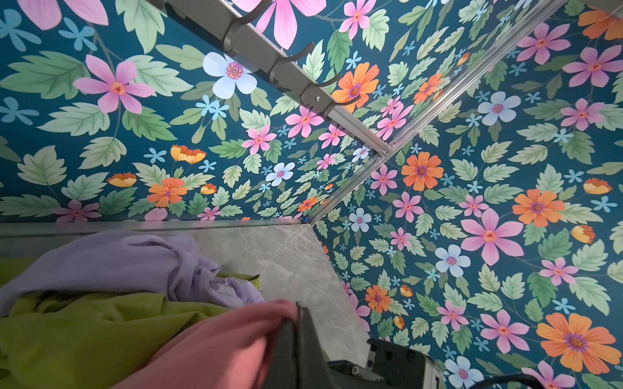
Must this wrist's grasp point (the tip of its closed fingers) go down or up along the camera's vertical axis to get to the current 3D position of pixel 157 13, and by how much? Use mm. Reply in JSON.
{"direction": "up", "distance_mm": 240}

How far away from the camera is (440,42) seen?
0.477m

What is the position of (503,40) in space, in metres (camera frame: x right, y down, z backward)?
(0.546, -0.393, -0.582)

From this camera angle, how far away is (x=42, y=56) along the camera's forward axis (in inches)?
8.76

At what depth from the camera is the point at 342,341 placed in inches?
24.73

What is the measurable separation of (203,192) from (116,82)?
0.258 meters

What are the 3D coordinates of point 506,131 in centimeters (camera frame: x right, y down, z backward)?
(55.9, -16.4, -58.5)

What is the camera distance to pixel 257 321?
86 mm

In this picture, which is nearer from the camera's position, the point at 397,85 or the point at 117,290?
the point at 117,290

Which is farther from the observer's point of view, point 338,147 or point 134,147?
point 338,147

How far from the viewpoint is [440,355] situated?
0.658 m

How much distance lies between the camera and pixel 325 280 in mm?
742

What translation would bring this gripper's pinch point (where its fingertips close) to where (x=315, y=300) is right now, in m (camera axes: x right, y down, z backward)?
(0.046, 0.240, -0.557)

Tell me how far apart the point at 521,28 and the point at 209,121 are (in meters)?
0.809

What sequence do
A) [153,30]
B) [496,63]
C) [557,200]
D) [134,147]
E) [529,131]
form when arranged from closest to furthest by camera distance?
[153,30] → [134,147] → [557,200] → [529,131] → [496,63]

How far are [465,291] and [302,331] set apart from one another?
0.761 meters

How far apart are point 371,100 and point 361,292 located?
0.630 metres

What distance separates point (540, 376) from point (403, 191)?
0.532 m

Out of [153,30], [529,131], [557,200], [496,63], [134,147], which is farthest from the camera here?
[496,63]

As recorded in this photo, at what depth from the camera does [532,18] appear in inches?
21.75

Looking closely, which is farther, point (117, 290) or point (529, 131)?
point (529, 131)

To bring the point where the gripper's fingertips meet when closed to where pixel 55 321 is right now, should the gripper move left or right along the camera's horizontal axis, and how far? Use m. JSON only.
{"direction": "left", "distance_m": 0.224}

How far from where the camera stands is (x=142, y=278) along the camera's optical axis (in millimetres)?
273

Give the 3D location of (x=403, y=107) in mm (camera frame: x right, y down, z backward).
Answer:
(294, -238, -617)

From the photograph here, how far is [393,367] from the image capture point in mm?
173

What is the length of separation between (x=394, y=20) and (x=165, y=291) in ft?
1.766

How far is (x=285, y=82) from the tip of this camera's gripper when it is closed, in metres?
0.323
